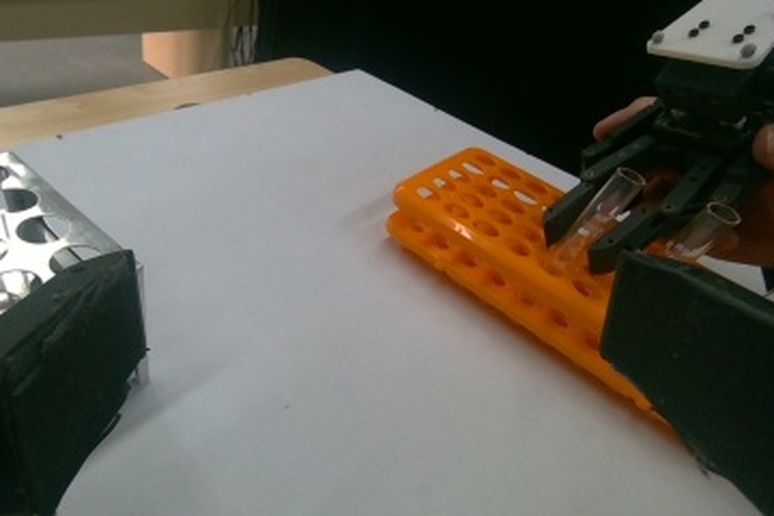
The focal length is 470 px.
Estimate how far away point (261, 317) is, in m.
0.269
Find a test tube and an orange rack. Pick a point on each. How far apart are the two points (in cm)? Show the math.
Test tube: at (622, 188), depth: about 24.9 cm
Orange rack: at (471, 201), depth: about 32.9 cm
Gap across the image: about 5.6 cm
Depth gap = 32.9 - 24.9 = 8.0 cm
Distance = sqrt(gap across the image^2 + depth gap^2) = sqrt(5.6^2 + 8.0^2) = 9.8 cm
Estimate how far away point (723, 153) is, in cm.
25.6
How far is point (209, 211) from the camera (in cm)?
33.3
